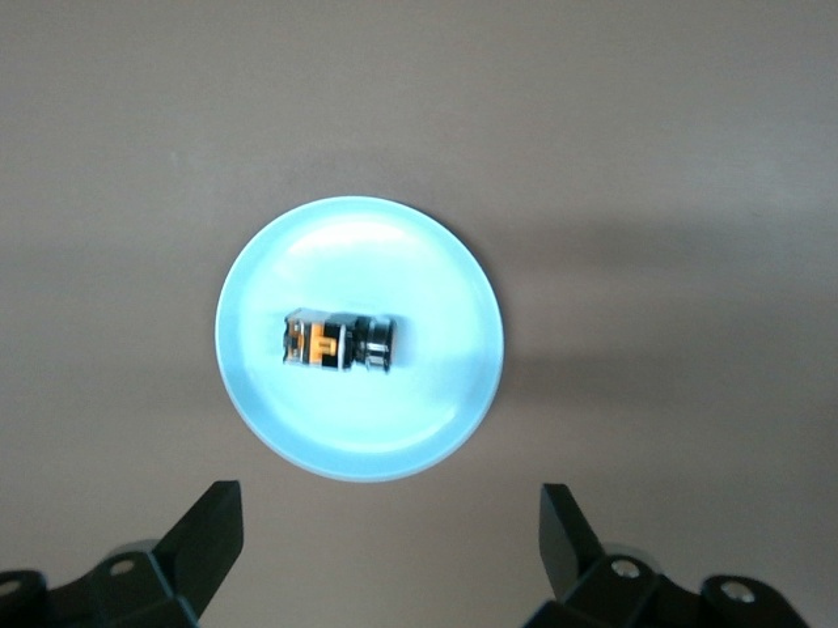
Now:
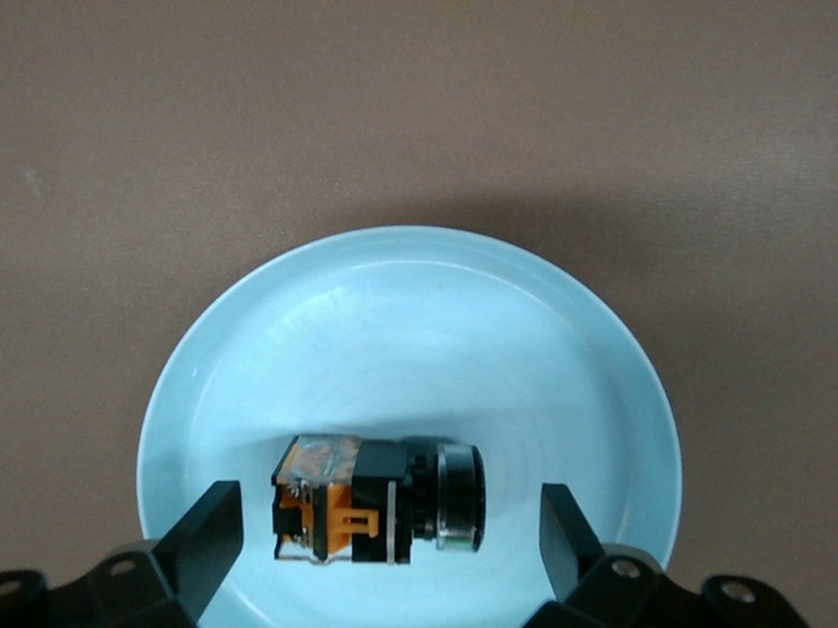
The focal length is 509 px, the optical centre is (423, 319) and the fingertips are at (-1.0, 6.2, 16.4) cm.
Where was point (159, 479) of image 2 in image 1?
[226, 324]
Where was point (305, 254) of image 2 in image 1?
[313, 207]
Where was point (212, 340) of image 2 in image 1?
[260, 250]
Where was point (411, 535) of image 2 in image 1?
[353, 359]
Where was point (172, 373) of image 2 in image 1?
[238, 266]
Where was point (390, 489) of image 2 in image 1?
[342, 329]
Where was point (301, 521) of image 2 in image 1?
[297, 343]
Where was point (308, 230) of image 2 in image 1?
[316, 195]
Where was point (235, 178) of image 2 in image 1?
[279, 164]
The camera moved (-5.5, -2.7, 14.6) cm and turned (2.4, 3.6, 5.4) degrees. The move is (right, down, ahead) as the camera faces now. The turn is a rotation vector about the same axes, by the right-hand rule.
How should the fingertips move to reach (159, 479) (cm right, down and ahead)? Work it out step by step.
Match in image 1: (226, 324)
Lens distortion: small
Without the rotation = (226, 324) rotated by (-2.4, -3.6, -5.4) degrees = (190, 366)
Shift in y = 366 - 479 = -113 px
Pixels from centre = 366 - 319 = 47 px
Depth = (focal length · move down - pixels from centre · move ahead) / shift = (509 · (-2.7) - 47 · 14.6) / (-113) = (-1374.3 - 686.2) / (-113) = -2060.5 / (-113) = 18.2 cm
Right of the camera = (x - centre x) · depth / focal length = (159 - 423) · 18.2 / 509 = -9.4 cm
Down from the camera = (y - centre y) · depth / focal length = (479 - 319) · 18.2 / 509 = 5.7 cm
Offset = (right, down, depth) - fingertips = (-9.4, 5.7, 18.2) - (-1.0, 6.2, 16.4) = (-8.4, -0.5, 1.8) cm
Would the fingertips close on that exact spot? no
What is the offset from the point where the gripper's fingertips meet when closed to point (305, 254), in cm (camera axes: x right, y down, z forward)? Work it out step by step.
Match in image 1: (313, 207)
Lens distortion: small
Without the rotation = (313, 207) rotated by (-2.4, -3.6, -5.4) degrees = (271, 240)
Shift in x = 271 - 305 = -34 px
Pixels from centre = 271 - 423 = -152 px
Depth = (focal length · move right - pixels from centre · move ahead) / shift = (509 · (-5.5) - (-152) · 14.6) / (-34) = (-2799.5 - (-2219.2)) / (-34) = -580.3 / (-34) = 17.1 cm
Right of the camera = (x - centre x) · depth / focal length = (305 - 423) · 17.1 / 509 = -4.0 cm
Down from the camera = (y - centre y) · depth / focal length = (254 - 319) · 17.1 / 509 = -2.2 cm
Offset = (right, down, depth) - fingertips = (-4.0, -2.2, 17.1) - (-1.0, 6.2, 16.4) = (-3.0, -8.4, 0.7) cm
Would the fingertips close on that exact spot? no
